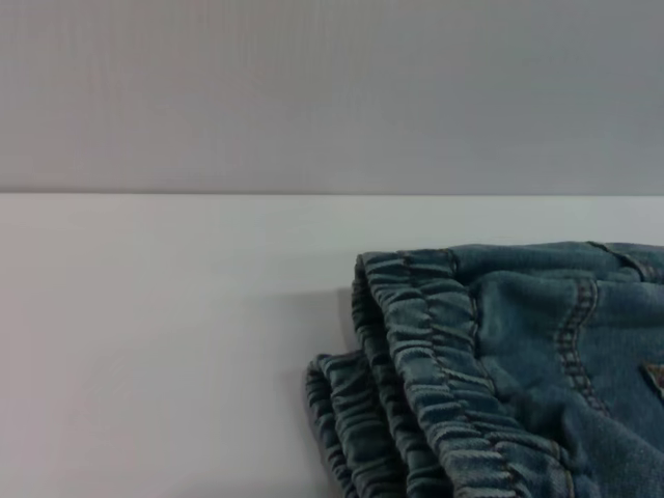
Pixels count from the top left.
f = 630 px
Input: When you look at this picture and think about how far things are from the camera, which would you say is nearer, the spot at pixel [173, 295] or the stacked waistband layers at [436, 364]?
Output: The stacked waistband layers at [436, 364]
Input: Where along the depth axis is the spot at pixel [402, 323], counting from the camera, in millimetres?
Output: Approx. 234 millimetres
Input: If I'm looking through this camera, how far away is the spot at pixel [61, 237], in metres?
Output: Approx. 0.314 metres
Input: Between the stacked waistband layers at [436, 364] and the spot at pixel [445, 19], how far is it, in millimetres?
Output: Approx. 165 millimetres
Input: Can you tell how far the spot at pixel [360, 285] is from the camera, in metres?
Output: Approx. 0.263 metres
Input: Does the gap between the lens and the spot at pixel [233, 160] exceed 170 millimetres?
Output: Yes
